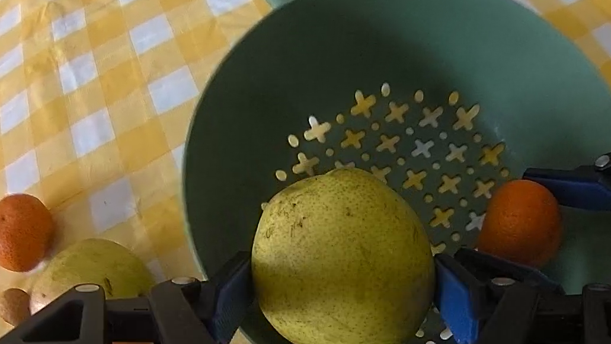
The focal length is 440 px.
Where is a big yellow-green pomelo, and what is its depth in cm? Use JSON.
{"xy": [343, 264], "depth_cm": 12.0}
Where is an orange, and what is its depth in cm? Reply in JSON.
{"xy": [521, 230], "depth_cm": 17.2}
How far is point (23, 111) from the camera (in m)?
0.265
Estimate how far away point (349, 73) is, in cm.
24.7
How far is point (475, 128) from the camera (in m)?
0.261
